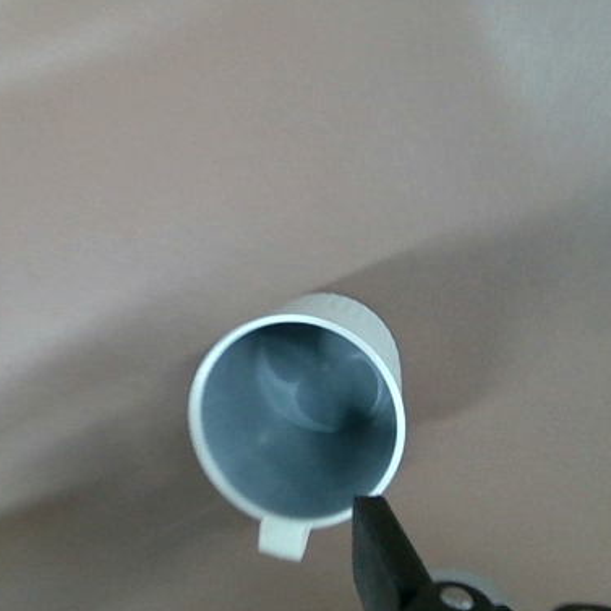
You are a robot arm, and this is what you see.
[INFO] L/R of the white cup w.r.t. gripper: Right
